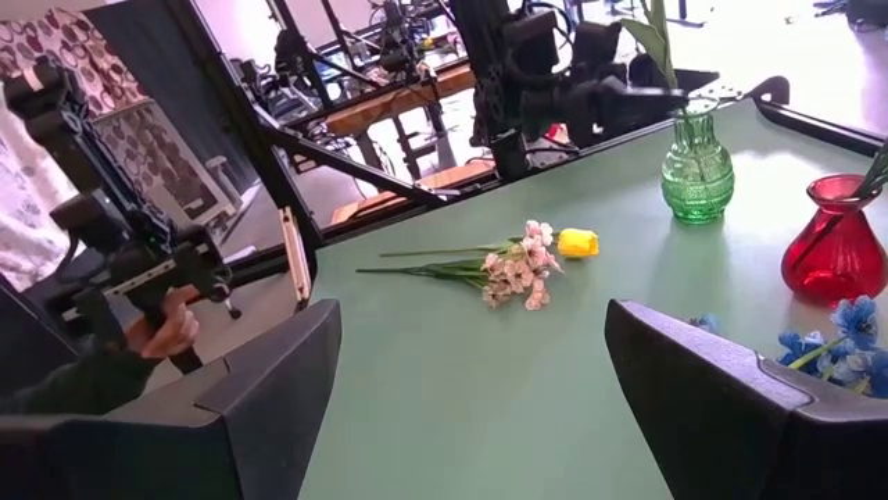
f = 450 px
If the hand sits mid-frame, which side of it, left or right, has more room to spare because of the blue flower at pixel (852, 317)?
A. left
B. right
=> A
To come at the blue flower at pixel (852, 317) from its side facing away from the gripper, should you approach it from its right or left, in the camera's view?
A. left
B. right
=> B
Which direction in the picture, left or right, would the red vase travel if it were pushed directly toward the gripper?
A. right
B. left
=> B
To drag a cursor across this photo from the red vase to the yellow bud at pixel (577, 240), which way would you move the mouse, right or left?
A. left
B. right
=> A
